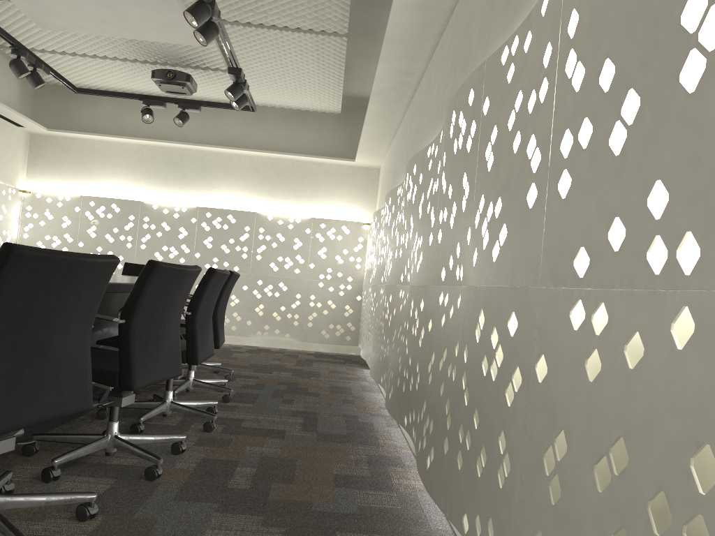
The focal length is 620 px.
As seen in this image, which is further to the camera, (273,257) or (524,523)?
(273,257)

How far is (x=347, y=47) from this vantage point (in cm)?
506

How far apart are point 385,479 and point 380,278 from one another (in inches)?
93.6

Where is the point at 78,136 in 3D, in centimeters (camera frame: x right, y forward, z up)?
(-290, 643, 137)

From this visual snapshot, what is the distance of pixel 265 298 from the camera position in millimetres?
6449

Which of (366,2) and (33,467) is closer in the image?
(33,467)

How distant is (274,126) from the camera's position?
6645mm

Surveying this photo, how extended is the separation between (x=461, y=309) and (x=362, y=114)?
5185 mm

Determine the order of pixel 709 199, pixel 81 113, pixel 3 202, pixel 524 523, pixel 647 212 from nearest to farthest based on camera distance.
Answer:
pixel 709 199, pixel 647 212, pixel 524 523, pixel 3 202, pixel 81 113

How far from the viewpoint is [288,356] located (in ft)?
19.6

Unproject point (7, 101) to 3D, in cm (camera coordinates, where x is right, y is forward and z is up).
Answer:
(-340, 601, 162)

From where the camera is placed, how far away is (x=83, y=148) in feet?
21.4

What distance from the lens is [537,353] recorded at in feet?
3.74

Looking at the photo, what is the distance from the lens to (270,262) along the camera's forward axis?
6.46 meters

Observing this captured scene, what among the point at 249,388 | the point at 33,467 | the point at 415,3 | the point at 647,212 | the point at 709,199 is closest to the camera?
the point at 709,199

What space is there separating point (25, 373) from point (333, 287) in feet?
16.5

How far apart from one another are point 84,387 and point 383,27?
371cm

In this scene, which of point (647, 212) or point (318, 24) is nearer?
point (647, 212)

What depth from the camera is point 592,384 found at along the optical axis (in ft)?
3.03

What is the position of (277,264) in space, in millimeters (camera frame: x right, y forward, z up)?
(-833, 6454, 40)

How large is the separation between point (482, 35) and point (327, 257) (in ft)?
14.6

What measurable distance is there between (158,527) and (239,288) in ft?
15.7

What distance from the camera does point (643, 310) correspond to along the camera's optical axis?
0.81 metres
